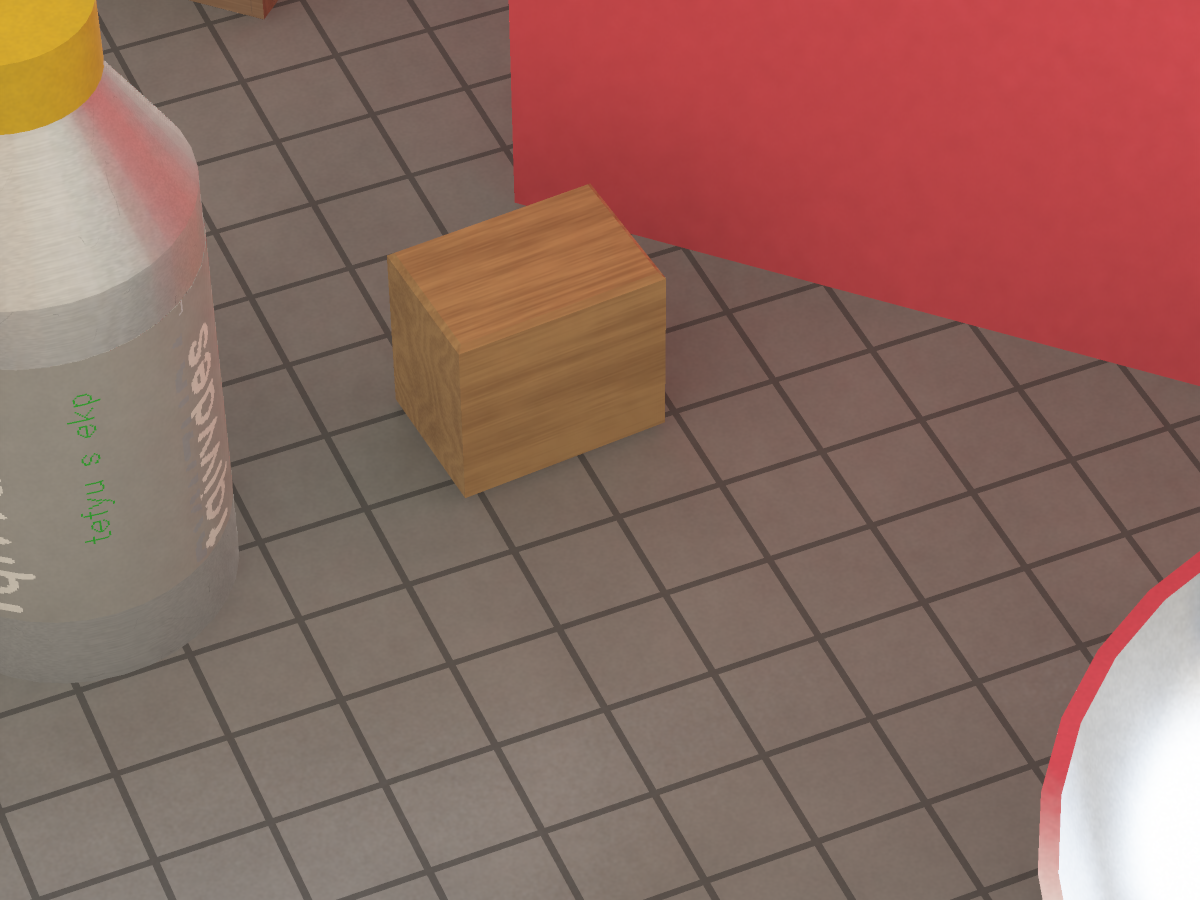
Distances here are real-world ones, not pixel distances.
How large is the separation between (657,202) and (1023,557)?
0.333ft

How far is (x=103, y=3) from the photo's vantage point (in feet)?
2.445

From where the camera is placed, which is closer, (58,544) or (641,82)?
(58,544)

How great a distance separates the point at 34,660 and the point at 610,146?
147 millimetres

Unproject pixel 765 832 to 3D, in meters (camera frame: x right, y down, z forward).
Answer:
(0.026, 0.061, 0.597)

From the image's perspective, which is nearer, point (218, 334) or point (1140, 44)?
point (1140, 44)

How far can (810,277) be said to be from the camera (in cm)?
68.6

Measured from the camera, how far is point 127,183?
564 millimetres

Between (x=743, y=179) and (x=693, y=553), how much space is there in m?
0.076

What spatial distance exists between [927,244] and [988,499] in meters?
0.051

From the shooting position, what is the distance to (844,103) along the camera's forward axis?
655 mm

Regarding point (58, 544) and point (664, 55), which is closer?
point (58, 544)

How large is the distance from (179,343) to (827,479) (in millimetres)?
127

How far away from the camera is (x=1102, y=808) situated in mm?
562

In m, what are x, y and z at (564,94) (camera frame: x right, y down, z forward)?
(-0.006, -0.064, 0.679)

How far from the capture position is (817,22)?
25.37 inches

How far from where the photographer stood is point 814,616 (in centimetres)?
62.9

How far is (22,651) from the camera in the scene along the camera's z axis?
0.615 m

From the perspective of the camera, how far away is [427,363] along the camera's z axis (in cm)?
64.1

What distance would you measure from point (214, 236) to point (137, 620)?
0.350 feet

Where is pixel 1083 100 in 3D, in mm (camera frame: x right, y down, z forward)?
(81, -59, 634)
